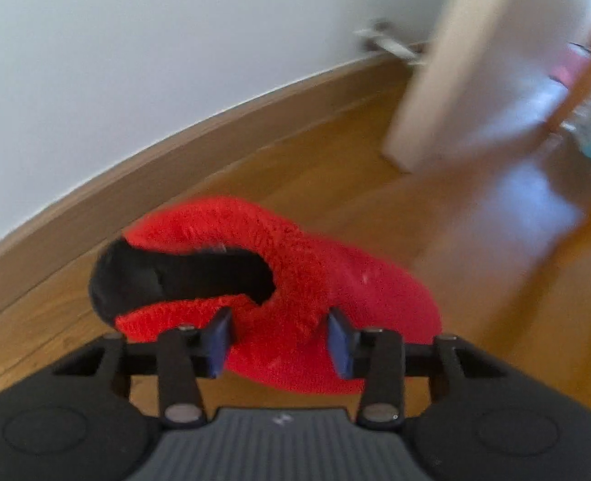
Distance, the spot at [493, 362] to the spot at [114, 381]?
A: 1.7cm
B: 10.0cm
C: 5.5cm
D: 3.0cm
B
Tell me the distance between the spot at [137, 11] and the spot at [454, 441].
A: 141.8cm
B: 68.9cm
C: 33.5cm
C
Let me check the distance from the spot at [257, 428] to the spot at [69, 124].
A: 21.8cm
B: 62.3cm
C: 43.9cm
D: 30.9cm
D
